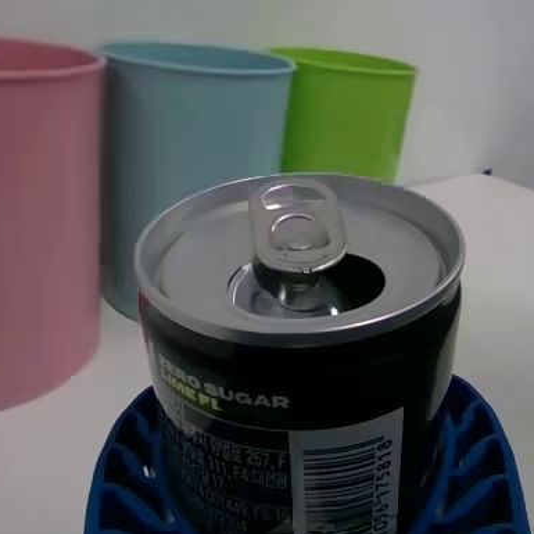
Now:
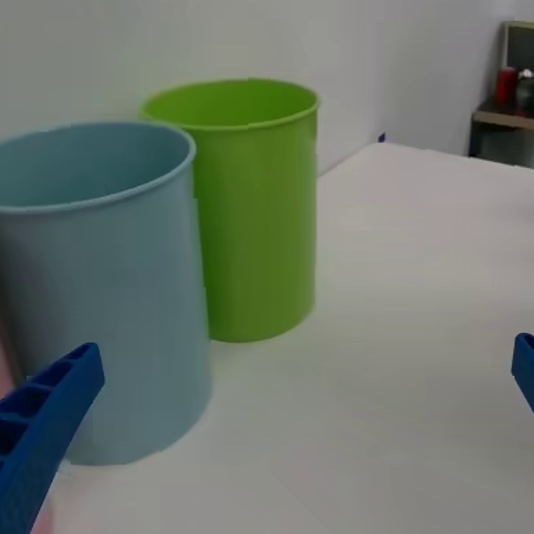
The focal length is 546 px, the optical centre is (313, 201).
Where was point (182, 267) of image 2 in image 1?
[255, 161]
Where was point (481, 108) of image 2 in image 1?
out of view
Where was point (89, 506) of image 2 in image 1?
[125, 346]
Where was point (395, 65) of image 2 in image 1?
[516, 105]
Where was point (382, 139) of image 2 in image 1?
[488, 173]
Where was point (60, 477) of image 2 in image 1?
[110, 321]
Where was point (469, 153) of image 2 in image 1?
out of view
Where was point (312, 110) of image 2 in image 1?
[408, 73]
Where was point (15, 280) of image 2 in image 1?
[122, 125]
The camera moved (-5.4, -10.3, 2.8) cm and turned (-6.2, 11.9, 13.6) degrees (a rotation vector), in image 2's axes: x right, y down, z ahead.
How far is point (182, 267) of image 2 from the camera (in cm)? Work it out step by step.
Same point in image 1: (255, 161)
Lens distortion: small
Corrected for the turn = (255, 161) rotated by (6.2, -11.9, -13.6) degrees = (120, 128)
Disparity in y = 128 − 267 = -139 px
Pixels from centre = 128 − 201 = -73 px
Depth = (focal length × move down − pixels from centre × move ahead) ÷ disparity = (546 × (-10.3) − (-73) × 2.8) ÷ (-139) = (-5623.8 − (-204.4)) ÷ (-139) = -5419.4 ÷ (-139) = 39.0 cm
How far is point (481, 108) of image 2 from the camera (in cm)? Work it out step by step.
Same point in image 1: out of view, so can't triangulate
Depth by eye ≈ 164.5 cm
